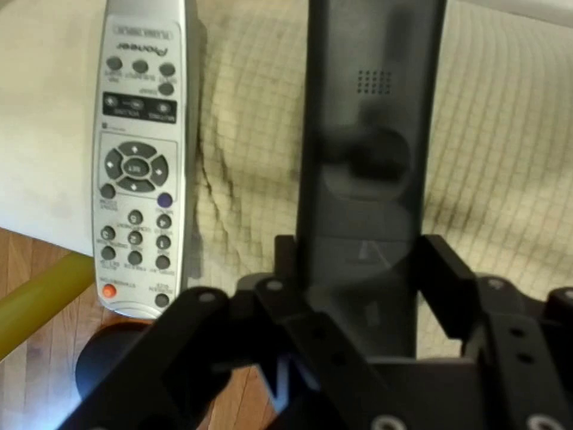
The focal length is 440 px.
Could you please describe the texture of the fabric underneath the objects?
The fabric has a grid-like texture of small raised squares.
So how far away from us is the black remote control seen at 367,197 in this picture?
~166 millimetres
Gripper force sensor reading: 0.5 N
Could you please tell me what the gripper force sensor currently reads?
It reads 0.5 N.
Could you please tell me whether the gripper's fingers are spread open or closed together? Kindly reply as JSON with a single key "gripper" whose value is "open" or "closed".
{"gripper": "open"}
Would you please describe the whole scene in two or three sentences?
A silver remote control and a long dark one lie on a cream-coloured textured fabric surface. Black gripper fingers reach in from the bottom of the view, on either side of the dark one. A wooden floor and a yellowish bar can be seen at the lower left.
distance from camera to the silver-grey remote control seen at 139,168?
~202 millimetres
